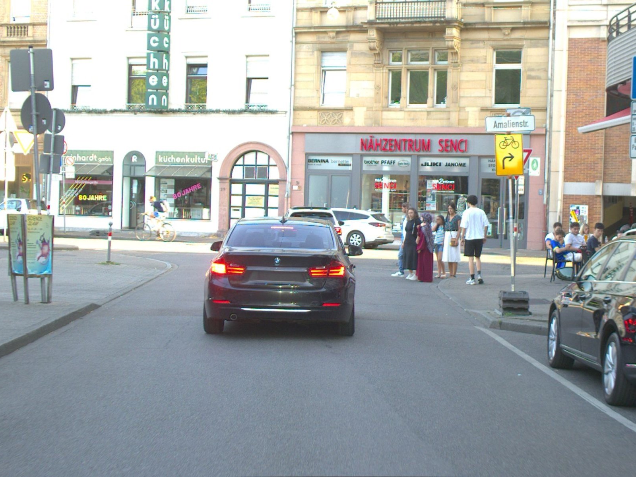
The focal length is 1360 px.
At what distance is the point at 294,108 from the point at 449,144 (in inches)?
269

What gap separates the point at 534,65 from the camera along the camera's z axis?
51925 mm

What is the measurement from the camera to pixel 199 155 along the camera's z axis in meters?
57.5

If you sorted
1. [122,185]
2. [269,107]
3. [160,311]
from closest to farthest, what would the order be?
[160,311]
[269,107]
[122,185]

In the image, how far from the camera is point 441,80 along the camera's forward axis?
59244 mm

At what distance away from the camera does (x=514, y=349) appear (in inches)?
629

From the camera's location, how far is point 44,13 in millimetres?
60575

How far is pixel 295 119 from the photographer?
55755mm

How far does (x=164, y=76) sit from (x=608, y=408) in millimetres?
47113

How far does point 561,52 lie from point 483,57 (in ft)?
9.92

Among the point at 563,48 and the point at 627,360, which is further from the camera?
the point at 563,48

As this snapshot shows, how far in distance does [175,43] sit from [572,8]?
54.2ft

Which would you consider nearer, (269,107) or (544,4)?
(544,4)

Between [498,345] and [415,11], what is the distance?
37601mm

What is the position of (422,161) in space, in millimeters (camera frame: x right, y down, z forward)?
(4126, -3026, 53693)

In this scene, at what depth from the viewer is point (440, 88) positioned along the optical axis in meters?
59.2

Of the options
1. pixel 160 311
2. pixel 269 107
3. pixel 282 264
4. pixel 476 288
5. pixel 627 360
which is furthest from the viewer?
pixel 269 107

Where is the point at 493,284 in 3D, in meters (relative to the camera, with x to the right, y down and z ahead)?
(3.63, 0.95, 28.12)

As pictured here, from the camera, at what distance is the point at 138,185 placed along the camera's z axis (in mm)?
59001

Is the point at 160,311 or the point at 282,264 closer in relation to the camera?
the point at 282,264

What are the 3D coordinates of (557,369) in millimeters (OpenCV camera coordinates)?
(2487, 1348, 14137)

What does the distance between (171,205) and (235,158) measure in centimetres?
760

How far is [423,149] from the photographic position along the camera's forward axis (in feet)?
175
